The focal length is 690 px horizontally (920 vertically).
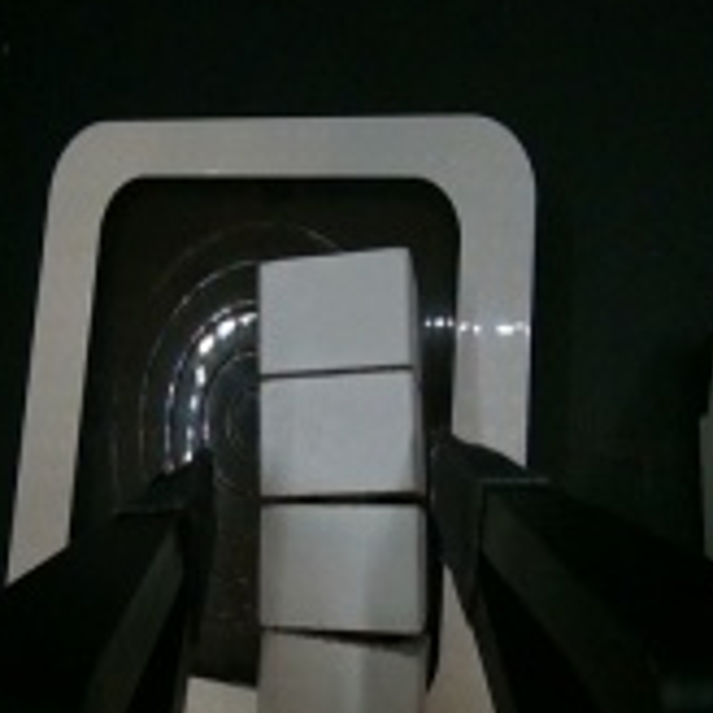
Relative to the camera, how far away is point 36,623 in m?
0.080

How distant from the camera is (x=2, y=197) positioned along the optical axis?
0.235 metres

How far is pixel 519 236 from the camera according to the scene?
195 millimetres

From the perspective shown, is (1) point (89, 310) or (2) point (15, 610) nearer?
(2) point (15, 610)

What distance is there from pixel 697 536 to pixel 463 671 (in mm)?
72

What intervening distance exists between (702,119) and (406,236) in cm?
8.6

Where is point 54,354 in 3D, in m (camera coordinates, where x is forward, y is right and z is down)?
(0.210, -0.097, -0.001)

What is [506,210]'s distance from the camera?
0.644 ft

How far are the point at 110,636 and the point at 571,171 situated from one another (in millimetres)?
172

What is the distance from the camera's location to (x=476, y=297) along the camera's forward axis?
0.639ft

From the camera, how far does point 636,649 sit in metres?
0.076

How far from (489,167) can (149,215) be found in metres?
0.105

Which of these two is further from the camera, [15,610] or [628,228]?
[628,228]

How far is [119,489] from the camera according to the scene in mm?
205

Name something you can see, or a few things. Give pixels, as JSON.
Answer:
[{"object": "white sushi roll", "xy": [341, 436]}]

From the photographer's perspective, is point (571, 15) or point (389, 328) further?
point (571, 15)

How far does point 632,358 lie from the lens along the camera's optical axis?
199mm

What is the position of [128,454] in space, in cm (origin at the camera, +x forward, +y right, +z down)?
(20.6, -7.1, 2.3)
